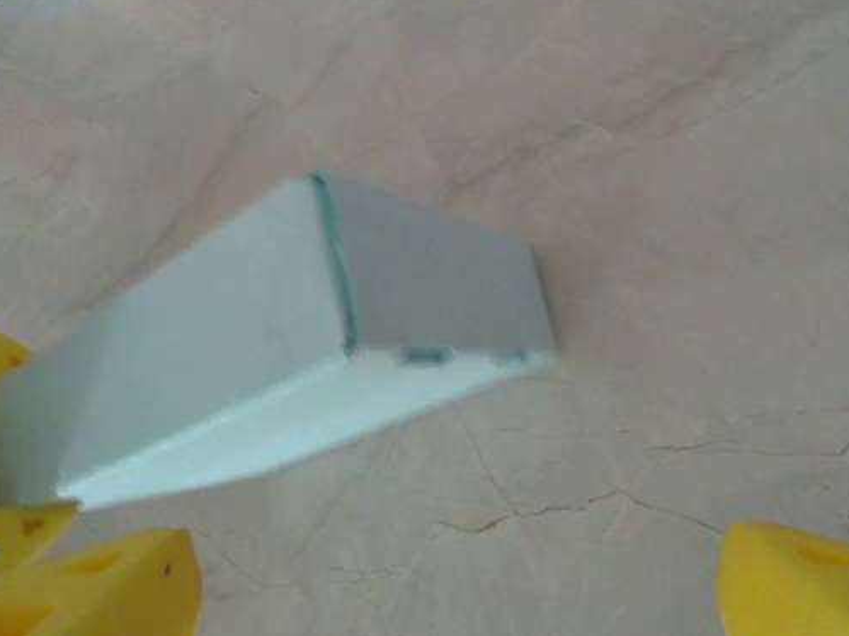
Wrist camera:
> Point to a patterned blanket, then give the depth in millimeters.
I can't see the patterned blanket here.
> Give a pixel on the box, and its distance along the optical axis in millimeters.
(x=249, y=332), 150 millimetres
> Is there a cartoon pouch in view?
nope
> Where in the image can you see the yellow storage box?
I don't see any yellow storage box in this image.
